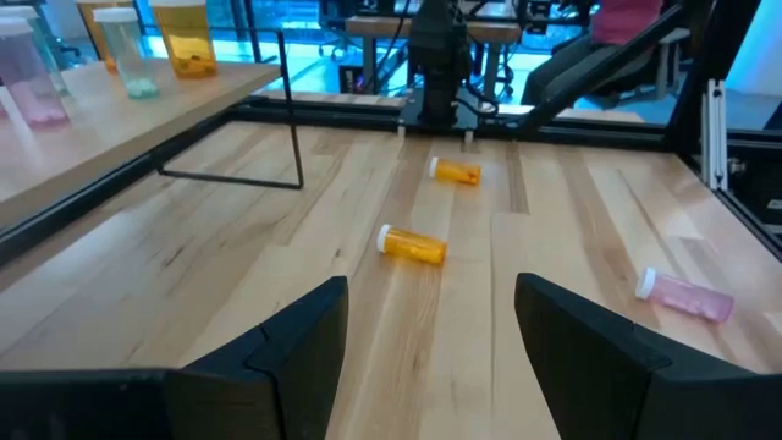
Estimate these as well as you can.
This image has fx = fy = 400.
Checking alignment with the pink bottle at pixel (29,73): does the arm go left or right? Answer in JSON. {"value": "left"}
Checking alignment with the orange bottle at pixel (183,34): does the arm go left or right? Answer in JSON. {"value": "left"}
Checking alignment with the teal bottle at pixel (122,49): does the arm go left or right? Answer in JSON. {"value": "left"}
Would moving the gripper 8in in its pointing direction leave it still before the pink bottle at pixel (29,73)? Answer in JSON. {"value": false}
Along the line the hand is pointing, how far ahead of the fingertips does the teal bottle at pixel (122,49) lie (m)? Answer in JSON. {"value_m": 0.226}
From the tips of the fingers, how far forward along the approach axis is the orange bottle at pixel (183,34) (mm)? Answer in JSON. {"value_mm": 284}
